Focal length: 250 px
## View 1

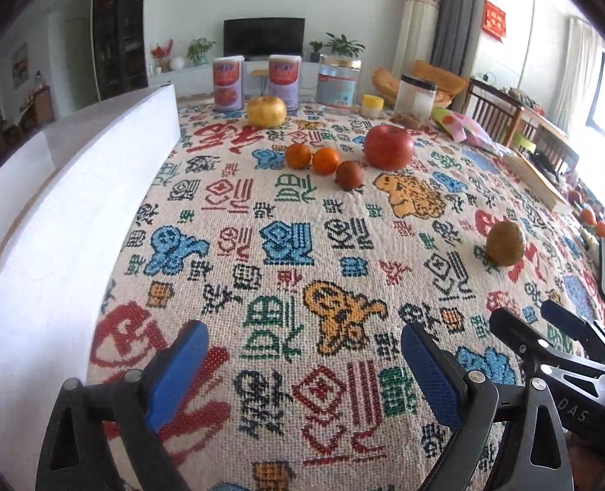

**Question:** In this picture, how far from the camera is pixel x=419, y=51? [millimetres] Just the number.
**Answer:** 1792

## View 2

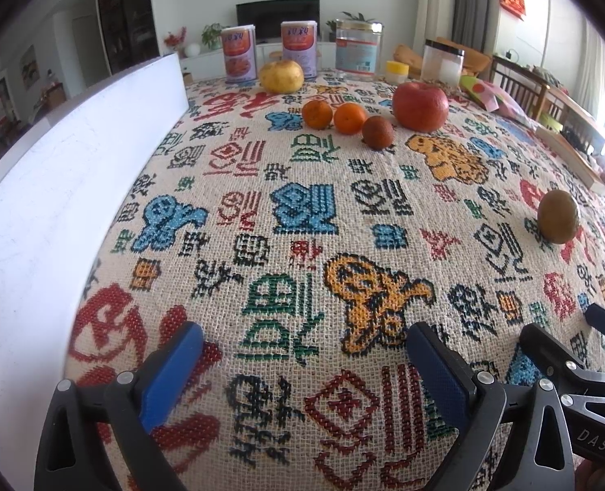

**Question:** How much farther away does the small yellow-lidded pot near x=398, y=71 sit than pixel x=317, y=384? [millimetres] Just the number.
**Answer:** 274

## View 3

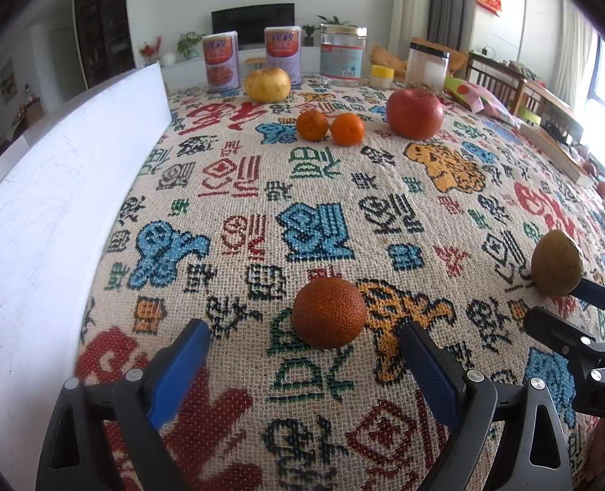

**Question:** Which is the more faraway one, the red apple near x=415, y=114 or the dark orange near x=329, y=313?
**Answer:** red apple

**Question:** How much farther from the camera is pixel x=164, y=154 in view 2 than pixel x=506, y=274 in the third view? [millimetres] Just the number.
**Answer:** 92

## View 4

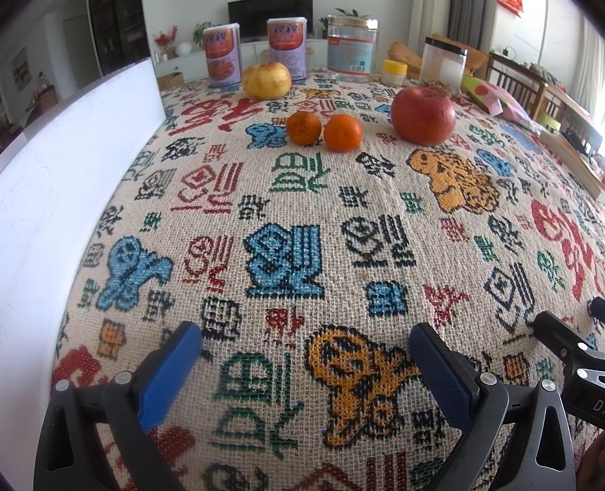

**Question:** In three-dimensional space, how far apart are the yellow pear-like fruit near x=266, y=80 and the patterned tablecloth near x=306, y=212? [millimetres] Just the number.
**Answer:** 219

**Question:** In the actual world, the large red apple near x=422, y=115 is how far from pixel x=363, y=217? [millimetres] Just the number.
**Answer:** 126

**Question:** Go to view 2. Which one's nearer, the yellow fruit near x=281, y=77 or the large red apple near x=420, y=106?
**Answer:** large red apple

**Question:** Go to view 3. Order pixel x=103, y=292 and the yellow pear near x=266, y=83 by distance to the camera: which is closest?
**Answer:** pixel x=103, y=292

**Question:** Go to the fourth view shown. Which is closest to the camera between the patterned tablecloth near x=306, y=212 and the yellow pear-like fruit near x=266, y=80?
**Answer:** patterned tablecloth

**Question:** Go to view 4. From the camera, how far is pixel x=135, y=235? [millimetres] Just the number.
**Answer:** 148

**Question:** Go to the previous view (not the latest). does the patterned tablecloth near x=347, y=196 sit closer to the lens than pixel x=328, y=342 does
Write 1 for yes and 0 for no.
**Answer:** 0

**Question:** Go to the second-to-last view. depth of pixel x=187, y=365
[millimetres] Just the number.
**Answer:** 83

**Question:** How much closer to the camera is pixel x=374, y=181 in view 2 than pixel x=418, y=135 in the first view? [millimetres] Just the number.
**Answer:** 263

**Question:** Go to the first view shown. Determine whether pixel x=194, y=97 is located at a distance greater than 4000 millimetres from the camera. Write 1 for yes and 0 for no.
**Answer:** 0

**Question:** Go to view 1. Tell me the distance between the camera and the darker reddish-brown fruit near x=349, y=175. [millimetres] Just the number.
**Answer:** 253

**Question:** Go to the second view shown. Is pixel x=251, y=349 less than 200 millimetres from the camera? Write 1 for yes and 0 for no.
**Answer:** 1

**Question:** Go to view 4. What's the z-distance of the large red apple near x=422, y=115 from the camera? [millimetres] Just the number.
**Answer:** 185

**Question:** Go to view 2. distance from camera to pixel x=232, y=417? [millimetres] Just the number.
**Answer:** 85

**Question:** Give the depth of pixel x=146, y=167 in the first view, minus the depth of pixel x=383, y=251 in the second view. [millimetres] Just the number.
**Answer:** 100

